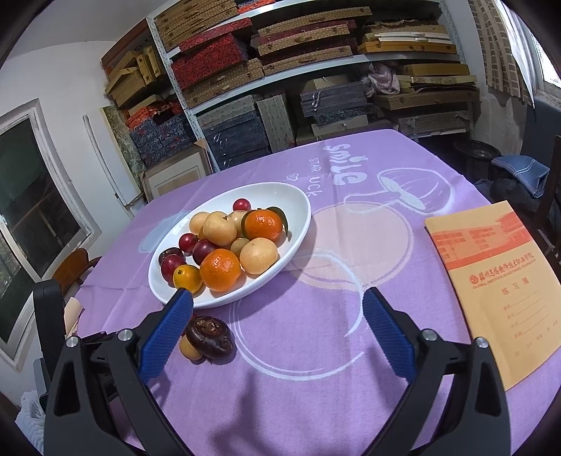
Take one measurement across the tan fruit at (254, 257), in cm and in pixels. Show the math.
True size: about 4.4 cm
Edges: (243, 267), (273, 242)
Size in pixels = sqrt((273 - 243)^2 + (267 - 242)^2) = 39 px
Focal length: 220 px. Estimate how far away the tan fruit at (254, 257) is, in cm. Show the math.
Distance from the camera = focal length * true size / size in pixels = 220 * 4.4 / 39 = 24.8 cm
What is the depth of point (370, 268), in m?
0.209
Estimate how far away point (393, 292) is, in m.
0.177
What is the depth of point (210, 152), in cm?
135.0
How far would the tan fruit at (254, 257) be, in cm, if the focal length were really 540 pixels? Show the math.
Distance from the camera = focal length * true size / size in pixels = 540 * 4.4 / 39 = 60.9 cm
